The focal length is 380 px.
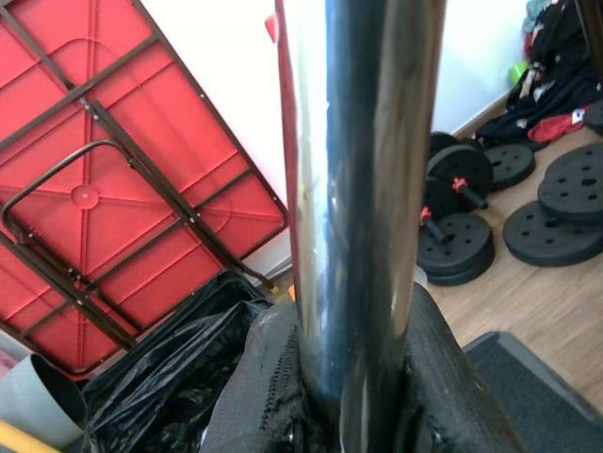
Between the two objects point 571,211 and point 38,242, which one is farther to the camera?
point 38,242

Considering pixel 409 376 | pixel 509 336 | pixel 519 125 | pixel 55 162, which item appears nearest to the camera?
pixel 409 376

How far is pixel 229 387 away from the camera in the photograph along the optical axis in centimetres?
6.2

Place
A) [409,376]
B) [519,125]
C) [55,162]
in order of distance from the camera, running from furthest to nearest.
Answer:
[519,125] → [55,162] → [409,376]

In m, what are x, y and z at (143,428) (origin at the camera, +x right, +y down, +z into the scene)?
(-0.333, 0.436, 0.807)

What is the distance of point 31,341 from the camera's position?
1.141m

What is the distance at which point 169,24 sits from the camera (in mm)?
1019

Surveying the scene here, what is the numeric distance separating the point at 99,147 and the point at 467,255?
988 mm

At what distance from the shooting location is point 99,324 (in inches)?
43.69

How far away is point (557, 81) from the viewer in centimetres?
120.3

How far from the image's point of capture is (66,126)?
99.2 centimetres

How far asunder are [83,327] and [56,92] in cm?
68.5

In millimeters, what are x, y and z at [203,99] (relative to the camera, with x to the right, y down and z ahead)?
(-269, -336, 1047)

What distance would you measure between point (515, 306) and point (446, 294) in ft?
0.523

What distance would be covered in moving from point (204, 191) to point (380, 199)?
113.4 cm

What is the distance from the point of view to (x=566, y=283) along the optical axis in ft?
2.701

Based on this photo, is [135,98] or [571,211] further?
[135,98]

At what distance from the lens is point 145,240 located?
1134mm

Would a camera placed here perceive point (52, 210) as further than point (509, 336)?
Yes

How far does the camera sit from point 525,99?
1296 millimetres

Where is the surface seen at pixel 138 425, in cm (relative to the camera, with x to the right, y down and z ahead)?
(-34.3, 42.8, 80.8)

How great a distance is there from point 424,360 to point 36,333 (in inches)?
54.29

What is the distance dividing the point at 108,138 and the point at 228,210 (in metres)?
0.381
